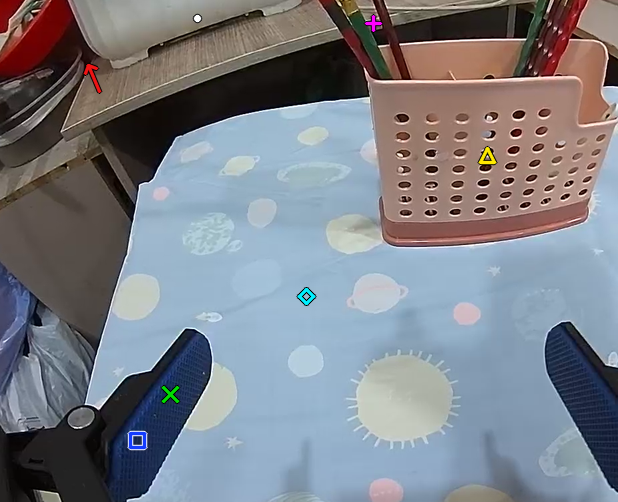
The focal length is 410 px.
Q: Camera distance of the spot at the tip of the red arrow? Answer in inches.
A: about 25.3 in
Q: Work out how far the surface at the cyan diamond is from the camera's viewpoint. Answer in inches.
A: about 12.3 in
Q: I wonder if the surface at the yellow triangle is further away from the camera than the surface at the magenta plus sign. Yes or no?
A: no
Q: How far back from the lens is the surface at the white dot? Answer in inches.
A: about 21.3 in
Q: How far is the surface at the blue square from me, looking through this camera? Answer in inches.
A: about 3.0 in
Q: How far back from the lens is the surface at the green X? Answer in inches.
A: about 3.7 in
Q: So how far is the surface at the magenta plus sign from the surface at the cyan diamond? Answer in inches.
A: about 16.1 in
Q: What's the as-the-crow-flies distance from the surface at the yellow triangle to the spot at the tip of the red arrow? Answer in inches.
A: about 28.7 in
